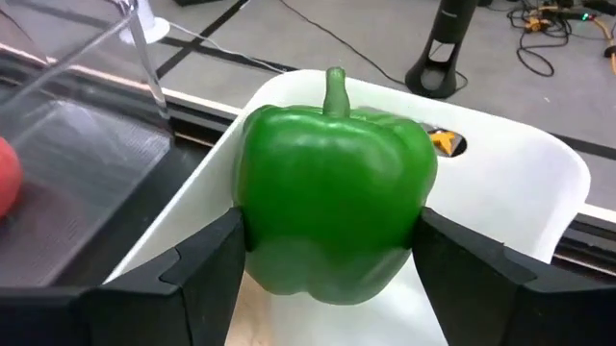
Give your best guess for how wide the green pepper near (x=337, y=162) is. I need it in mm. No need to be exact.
about 63mm
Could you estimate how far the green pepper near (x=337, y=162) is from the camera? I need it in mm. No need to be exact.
about 92mm
